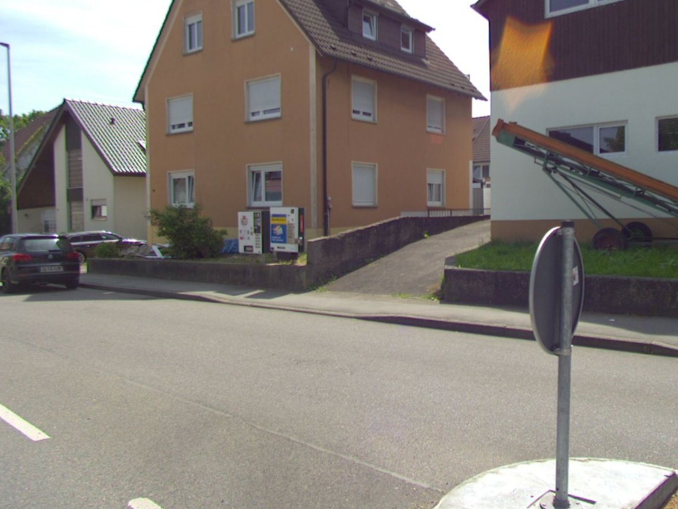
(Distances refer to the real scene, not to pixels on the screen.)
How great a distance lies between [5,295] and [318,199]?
8.84 m

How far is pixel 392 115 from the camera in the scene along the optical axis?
67.3 ft

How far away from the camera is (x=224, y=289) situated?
14949 millimetres

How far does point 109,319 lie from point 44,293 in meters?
7.50

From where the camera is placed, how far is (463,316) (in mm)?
8951

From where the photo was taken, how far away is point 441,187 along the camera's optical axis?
23095 mm

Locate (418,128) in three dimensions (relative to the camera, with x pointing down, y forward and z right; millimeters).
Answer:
(-4634, 21656, 3001)

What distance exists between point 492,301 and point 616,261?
2.17 m

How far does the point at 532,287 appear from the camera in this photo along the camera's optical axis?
934 centimetres

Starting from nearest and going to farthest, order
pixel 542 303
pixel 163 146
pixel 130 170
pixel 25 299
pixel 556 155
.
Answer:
pixel 542 303 → pixel 556 155 → pixel 25 299 → pixel 163 146 → pixel 130 170

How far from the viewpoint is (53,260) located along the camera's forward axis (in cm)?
1759

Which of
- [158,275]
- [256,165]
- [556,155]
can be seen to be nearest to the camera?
[556,155]

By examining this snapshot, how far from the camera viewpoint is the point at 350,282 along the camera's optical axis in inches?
532

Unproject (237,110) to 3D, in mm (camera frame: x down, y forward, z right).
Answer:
(-4832, 20540, -3419)

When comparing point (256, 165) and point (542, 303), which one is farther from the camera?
point (256, 165)

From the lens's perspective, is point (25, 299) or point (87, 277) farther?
point (87, 277)

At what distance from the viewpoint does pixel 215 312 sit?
1179cm

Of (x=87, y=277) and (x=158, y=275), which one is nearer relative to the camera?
(x=158, y=275)

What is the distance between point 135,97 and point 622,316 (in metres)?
22.0

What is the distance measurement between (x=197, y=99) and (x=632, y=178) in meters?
16.5

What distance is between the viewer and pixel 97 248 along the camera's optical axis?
27.8 meters

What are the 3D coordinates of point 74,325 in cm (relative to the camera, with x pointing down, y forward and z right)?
(117, 1084, -449)

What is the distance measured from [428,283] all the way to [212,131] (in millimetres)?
12275
